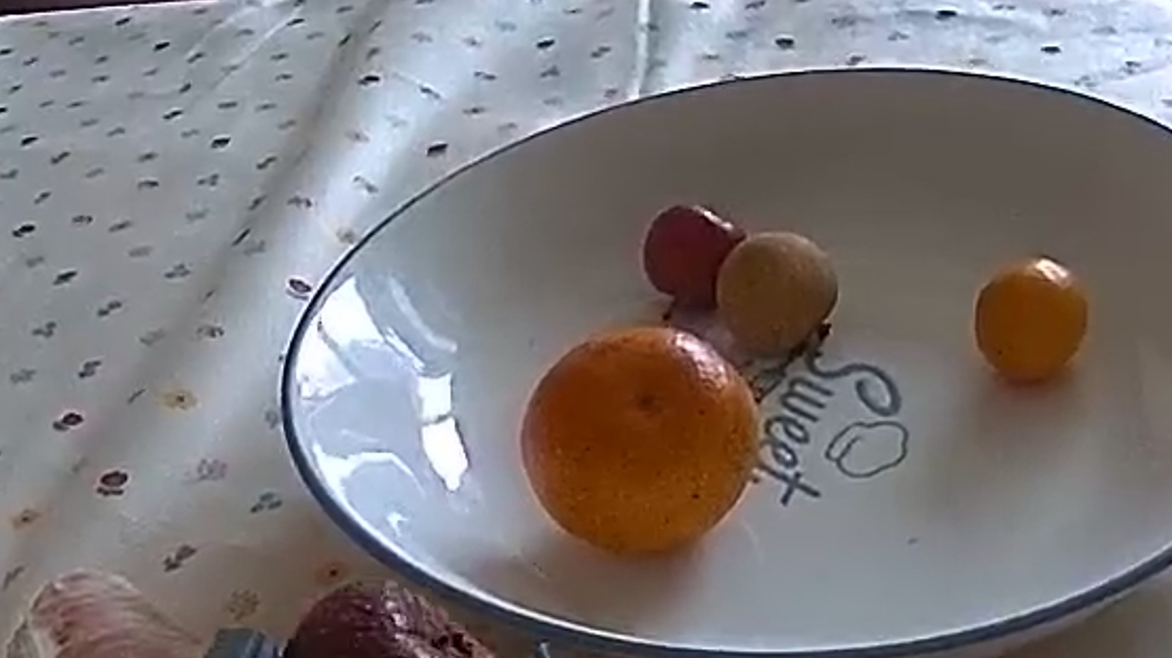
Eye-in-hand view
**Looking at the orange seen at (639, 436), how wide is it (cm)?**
Maybe 4.4 cm.

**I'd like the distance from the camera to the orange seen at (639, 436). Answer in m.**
0.284 m, roughly.

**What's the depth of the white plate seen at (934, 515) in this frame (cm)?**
Estimated at 29.0 cm.

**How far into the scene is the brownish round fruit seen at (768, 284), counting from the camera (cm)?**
Roughly 34.0 cm from the viewpoint.

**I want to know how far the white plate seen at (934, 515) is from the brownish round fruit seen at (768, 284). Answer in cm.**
Roughly 7.0 cm in a straight line.

